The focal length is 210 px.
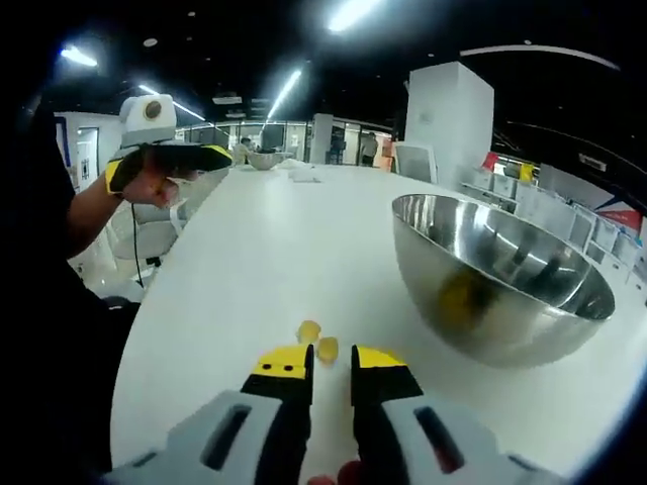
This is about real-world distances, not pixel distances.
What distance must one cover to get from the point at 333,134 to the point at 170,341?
6606mm

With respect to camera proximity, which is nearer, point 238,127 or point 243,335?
point 243,335

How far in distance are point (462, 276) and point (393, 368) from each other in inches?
1.90

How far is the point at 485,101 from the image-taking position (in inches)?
86.88

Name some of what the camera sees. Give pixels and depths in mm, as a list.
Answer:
- bowl (505,293): 55 mm
- worktop (252,252): 245 mm

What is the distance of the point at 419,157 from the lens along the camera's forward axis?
127.4 cm

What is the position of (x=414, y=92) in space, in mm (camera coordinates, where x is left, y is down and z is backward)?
(-1335, -2515, -2703)

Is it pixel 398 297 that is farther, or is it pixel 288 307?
pixel 398 297

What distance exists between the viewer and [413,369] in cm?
11.6

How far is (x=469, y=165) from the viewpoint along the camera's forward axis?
2.498 meters

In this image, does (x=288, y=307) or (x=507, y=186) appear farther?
(x=507, y=186)

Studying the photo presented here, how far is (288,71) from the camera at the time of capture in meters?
3.325

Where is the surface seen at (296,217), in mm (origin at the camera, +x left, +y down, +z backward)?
(68, -46, -376)

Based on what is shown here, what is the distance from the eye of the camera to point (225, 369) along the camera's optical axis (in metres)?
0.103

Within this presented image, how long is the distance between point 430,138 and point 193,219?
128.61 inches

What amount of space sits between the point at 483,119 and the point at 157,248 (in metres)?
4.179

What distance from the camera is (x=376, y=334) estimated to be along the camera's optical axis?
14.6 cm

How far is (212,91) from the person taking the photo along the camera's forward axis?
3.818 metres
